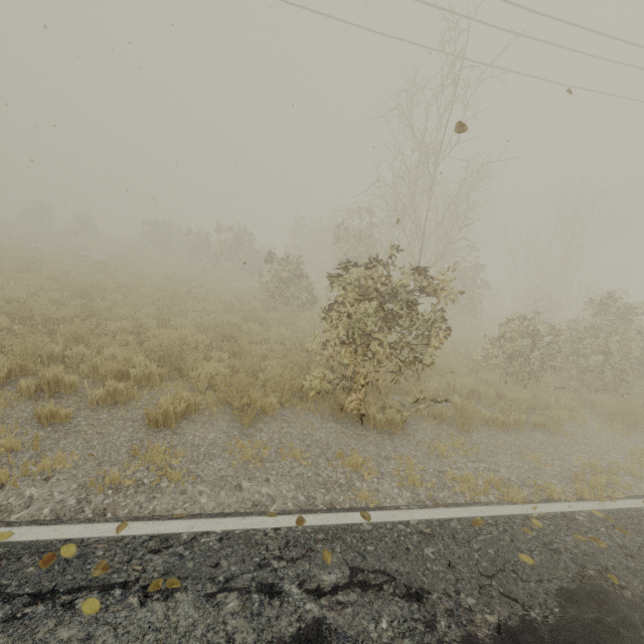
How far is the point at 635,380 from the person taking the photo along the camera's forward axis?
10.6 meters

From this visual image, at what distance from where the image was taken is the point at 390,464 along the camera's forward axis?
16.6 feet

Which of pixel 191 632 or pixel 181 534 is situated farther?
pixel 181 534

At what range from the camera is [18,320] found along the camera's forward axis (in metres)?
7.84

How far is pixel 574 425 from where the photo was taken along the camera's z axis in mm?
7922

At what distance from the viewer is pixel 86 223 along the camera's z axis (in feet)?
92.3

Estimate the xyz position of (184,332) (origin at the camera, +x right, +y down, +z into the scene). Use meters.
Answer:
(-3.53, 0.27, 8.27)

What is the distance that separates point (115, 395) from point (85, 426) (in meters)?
0.78

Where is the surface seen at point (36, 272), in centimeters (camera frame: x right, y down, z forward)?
(-1110, -194, 1253)

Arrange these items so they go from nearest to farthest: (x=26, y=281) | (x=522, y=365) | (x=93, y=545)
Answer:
(x=93, y=545), (x=522, y=365), (x=26, y=281)

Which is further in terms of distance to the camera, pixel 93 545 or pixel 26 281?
pixel 26 281

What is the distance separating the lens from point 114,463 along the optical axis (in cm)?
407

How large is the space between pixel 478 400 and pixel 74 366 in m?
9.36

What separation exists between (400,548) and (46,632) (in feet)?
9.75

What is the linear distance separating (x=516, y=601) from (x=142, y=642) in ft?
10.5

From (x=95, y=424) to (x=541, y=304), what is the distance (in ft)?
74.0

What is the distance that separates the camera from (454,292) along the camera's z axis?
6.25m

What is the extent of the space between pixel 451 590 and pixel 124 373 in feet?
20.1

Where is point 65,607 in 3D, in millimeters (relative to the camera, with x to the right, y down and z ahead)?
(-1884, 2099, 2369)

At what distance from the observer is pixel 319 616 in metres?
2.60

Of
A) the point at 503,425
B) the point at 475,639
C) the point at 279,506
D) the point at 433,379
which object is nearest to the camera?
the point at 475,639
